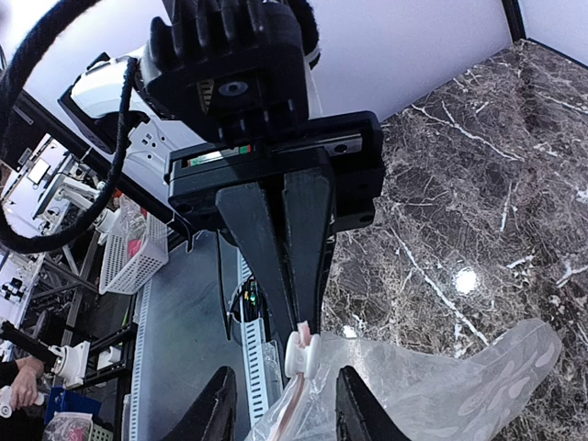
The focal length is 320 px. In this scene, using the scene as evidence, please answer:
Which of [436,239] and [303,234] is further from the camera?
[436,239]

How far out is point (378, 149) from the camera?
0.14 meters

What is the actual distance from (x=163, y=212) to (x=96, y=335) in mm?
2514

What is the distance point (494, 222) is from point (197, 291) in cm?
60.1

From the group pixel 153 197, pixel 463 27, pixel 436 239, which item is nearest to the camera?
pixel 436 239

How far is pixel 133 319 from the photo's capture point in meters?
0.79

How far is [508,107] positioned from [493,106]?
3.0 centimetres

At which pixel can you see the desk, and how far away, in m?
(478, 184), 0.418 m

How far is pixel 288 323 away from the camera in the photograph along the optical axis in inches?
4.45

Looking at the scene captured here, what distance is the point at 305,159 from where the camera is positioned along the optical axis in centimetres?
12.5

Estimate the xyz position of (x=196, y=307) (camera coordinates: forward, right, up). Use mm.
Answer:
(653, -195, -188)

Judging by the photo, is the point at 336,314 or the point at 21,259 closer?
the point at 336,314

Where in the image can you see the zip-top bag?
(441, 387)

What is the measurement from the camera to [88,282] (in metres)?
3.01

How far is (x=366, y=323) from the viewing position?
1.355 ft

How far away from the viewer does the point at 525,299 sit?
11.55 inches

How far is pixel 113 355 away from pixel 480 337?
2.828 ft

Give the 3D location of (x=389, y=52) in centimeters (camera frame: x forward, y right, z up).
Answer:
(56.2, 21.4, 34.7)

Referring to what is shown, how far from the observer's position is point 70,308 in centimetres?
278.4
